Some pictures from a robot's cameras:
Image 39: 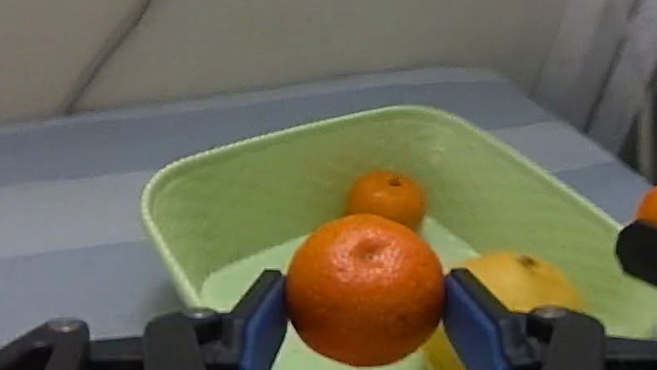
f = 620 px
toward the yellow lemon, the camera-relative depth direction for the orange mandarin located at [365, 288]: farther
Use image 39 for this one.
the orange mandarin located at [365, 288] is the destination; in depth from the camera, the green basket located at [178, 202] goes closer
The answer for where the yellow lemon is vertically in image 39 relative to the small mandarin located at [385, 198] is down.
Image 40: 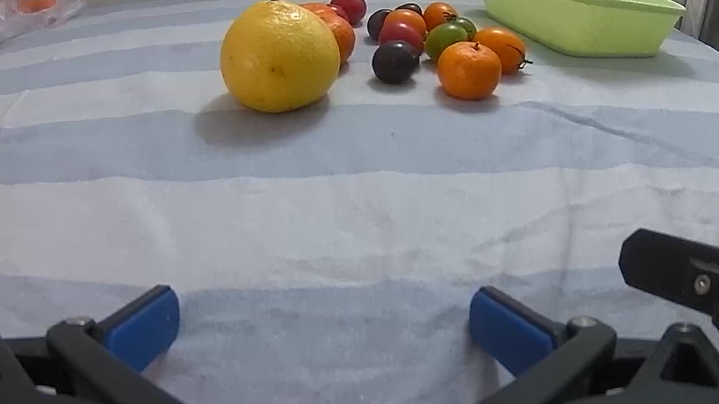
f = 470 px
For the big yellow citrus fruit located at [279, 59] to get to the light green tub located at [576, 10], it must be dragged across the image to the right.
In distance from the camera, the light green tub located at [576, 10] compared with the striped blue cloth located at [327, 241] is farther.
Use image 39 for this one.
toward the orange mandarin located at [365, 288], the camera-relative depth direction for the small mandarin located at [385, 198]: closer
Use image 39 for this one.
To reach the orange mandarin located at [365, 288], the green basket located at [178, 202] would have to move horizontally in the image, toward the right.
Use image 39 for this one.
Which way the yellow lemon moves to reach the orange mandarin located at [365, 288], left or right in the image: left.
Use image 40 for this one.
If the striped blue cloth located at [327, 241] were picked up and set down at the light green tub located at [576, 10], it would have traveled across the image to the right.
